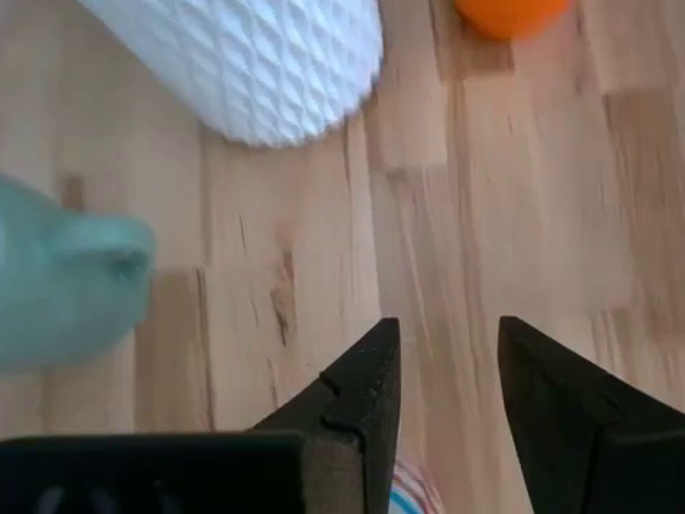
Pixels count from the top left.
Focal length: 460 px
From the camera's view, is the claim 'the orange mug seen at (504, 26) is not right of the green mug seen at (47, 264)' mistaken?
yes
Which edge of the green mug seen at (47, 264), left or right as the camera sees it, should a person grab to hold it at the end nearest the gripper?
right
After giving the photo a quarter turn to the right, is the gripper above or below the orange mug seen at (504, 26)?
above
First claim: the orange mug seen at (504, 26) is not nearer the camera than the green mug seen at (47, 264). Second claim: the green mug seen at (47, 264) is not nearer the camera than the orange mug seen at (504, 26). Which is mistaken, the second claim or the first claim?
the second claim
Calling sorted(objects, key=lambda o: o.y) on pixel coordinates with y pointing down, which is first, the orange mug seen at (504, 26) or the green mug seen at (47, 264)?
the orange mug
